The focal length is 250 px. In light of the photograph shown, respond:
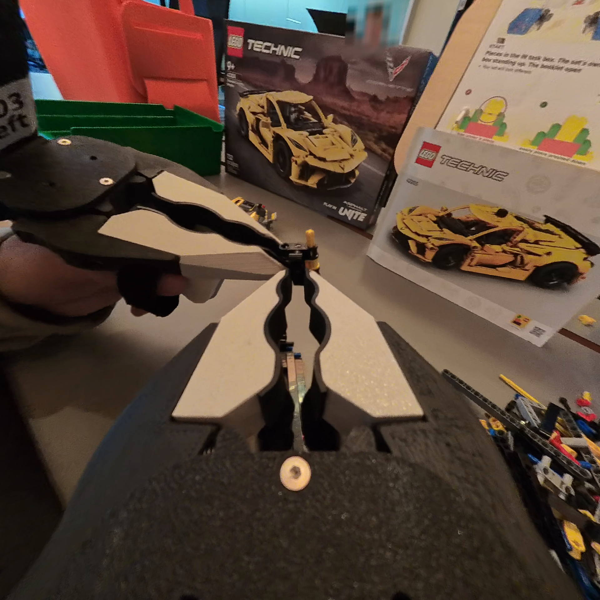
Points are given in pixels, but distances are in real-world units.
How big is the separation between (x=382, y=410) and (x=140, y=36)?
2.742 feet

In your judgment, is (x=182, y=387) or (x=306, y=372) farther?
(x=306, y=372)

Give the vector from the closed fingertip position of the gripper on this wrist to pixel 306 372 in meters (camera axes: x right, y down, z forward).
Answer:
(0.007, 0.089, 0.104)

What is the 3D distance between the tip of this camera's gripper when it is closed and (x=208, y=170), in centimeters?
56.4

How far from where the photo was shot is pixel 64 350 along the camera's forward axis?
234 millimetres

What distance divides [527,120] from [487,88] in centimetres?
6.7

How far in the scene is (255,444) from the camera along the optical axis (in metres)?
0.20

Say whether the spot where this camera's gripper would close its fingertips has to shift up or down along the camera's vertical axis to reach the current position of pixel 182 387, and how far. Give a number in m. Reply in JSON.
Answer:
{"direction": "down", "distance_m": 0.040}

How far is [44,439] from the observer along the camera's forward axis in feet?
0.60

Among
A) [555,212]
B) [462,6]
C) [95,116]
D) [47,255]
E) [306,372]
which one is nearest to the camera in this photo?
[47,255]

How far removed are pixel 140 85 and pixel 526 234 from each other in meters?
0.82

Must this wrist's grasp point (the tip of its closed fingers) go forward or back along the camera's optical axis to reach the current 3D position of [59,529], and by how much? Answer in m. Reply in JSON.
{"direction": "back", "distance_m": 0.107}

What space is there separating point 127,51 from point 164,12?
12.5 centimetres

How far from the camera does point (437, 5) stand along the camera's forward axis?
8.612 feet

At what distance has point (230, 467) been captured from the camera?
0.165ft

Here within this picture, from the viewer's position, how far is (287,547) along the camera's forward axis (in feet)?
0.13

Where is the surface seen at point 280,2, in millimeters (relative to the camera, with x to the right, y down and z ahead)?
(-284, -4340, 3666)

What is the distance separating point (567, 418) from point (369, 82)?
0.49 m

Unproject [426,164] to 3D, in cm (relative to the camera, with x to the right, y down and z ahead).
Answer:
(16.5, -17.6, 32.9)

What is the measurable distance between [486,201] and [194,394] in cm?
38.1

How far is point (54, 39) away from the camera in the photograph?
60.8 centimetres

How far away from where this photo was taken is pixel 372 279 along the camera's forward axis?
1.288ft

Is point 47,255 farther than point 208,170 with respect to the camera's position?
No

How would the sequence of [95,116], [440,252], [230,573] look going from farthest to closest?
1. [95,116]
2. [440,252]
3. [230,573]

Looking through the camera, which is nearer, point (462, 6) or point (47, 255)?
point (47, 255)

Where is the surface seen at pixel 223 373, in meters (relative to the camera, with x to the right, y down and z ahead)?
(-0.023, 0.022, 0.075)

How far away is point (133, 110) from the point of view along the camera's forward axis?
1.892 ft
